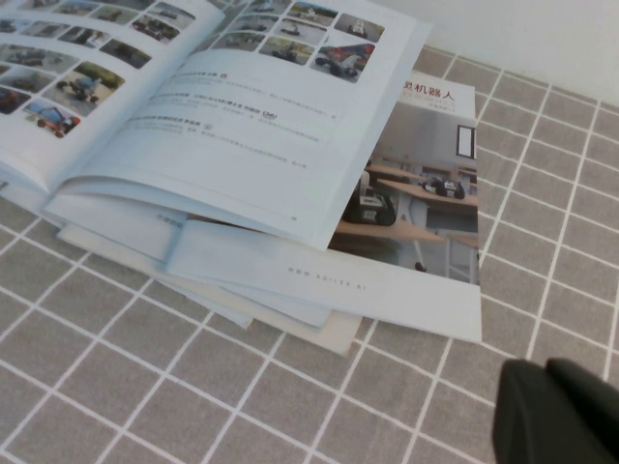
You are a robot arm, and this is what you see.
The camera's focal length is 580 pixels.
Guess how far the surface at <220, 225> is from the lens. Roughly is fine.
Looks like 16 in.
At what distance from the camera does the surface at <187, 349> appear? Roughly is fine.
14 in from the camera.
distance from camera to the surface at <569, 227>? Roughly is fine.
It's roughly 18 in from the lens.
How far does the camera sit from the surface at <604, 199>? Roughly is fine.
About 19 in.
